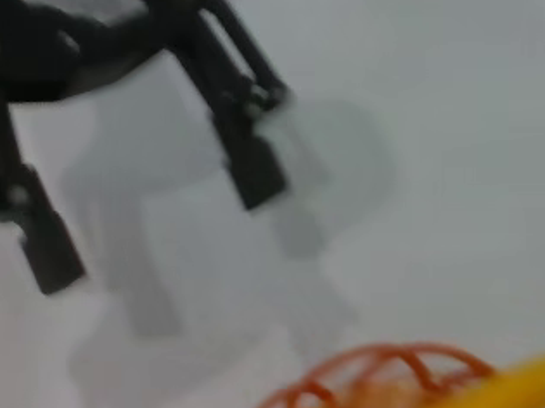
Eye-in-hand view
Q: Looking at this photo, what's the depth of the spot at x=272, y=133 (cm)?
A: About 40.7 cm.
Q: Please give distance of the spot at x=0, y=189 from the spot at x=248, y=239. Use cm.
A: Approximately 12.1 cm.
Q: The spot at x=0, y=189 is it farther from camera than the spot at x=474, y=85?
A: no
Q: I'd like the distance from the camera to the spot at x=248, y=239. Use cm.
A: Its depth is about 38.2 cm.
